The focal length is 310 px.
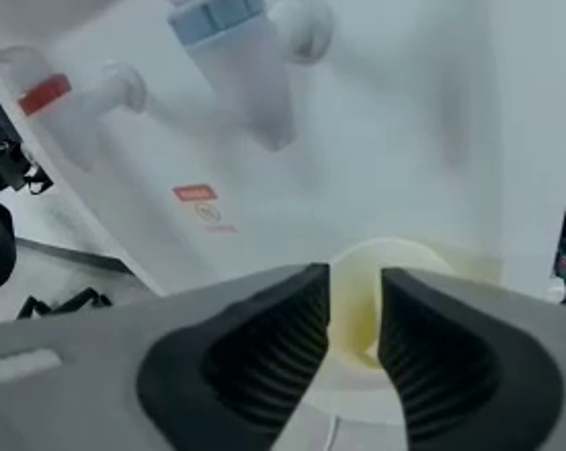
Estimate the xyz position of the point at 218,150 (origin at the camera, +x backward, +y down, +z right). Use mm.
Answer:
(-167, -39, -36)

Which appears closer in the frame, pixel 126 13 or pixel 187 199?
pixel 126 13

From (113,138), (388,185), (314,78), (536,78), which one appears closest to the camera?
(536,78)

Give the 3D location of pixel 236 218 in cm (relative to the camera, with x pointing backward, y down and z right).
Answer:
(-20.9, -0.4, -3.0)

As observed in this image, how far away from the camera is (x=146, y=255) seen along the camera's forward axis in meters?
0.26

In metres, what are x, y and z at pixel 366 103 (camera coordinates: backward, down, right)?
(-0.113, -0.047, 0.032)

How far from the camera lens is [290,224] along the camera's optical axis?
0.19 meters

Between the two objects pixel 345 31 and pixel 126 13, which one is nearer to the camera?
pixel 345 31

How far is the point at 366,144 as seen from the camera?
0.13 metres

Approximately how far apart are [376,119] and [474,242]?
0.257 ft

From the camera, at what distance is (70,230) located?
43.35 inches

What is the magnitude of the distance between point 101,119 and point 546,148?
229 millimetres

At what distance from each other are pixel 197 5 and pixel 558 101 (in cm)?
10.9

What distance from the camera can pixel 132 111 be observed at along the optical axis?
16.8cm

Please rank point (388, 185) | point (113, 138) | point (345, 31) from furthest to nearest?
point (113, 138) > point (388, 185) > point (345, 31)

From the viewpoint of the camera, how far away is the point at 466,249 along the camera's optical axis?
0.14 metres

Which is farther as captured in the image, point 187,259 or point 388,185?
point 187,259

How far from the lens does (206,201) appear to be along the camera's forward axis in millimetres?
208

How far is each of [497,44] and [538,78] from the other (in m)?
0.02

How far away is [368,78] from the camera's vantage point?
0.342 ft

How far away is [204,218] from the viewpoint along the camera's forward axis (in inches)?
8.81

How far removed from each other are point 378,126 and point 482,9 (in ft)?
0.21

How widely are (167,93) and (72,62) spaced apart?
6.6 cm
